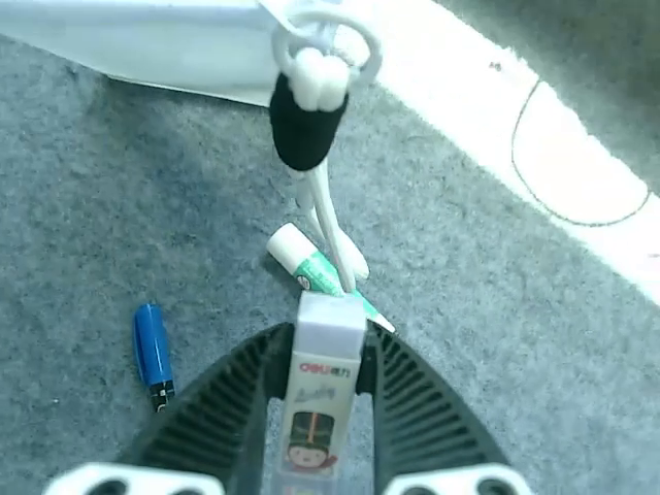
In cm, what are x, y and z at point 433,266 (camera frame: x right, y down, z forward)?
(5.3, 1.1, 26.9)

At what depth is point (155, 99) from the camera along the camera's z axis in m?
0.28

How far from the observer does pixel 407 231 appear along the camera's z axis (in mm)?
274

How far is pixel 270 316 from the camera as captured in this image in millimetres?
253

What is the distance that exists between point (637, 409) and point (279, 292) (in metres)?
0.21

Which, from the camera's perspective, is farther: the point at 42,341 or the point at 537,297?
the point at 537,297

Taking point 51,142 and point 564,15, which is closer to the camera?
point 51,142

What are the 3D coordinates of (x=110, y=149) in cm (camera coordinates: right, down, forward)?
(-13.4, -5.7, 27.0)

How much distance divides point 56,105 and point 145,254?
10.8cm

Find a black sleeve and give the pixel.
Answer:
(305, 114)

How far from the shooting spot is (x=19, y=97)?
0.27 m

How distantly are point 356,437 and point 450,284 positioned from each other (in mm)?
98

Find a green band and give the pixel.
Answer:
(309,265)

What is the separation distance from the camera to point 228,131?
0.28m

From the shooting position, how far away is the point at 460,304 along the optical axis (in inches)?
10.42

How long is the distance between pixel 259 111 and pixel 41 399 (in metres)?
0.20

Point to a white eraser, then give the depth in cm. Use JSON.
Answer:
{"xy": [323, 403], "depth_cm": 11.5}

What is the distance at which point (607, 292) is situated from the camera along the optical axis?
0.27 meters

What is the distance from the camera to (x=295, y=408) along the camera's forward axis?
0.12 metres
